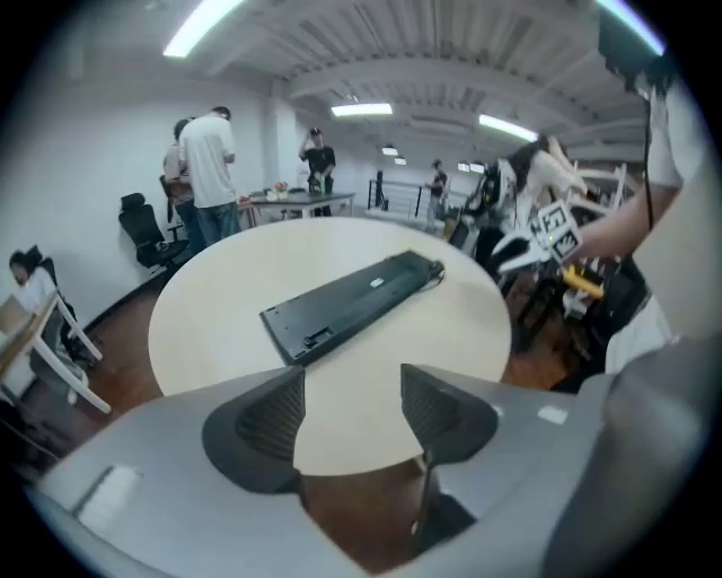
Which one is less deep in the scene, the keyboard seen at (352,301) or the point at (289,157)? Answer in a sentence. The keyboard seen at (352,301) is closer.
distance camera the point at (293,134)
Tell me briefly. Somewhere near 98.7 in.
depth of the point at (232,292)
Tell me briefly. About 12.0 in.
